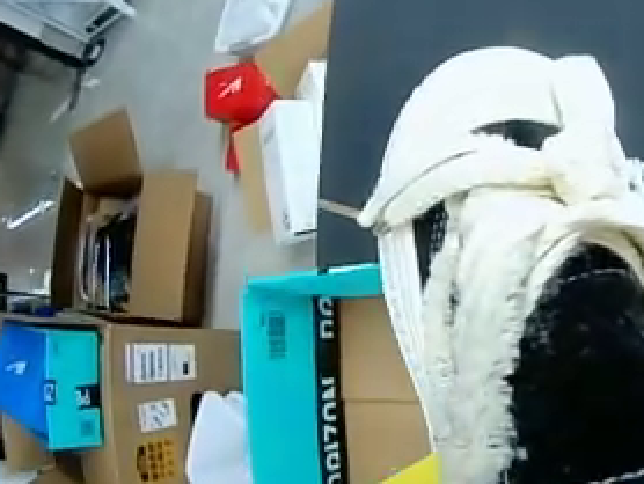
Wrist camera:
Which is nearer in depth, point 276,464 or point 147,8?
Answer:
point 276,464
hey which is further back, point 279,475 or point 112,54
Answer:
point 112,54
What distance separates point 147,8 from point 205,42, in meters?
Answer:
0.91
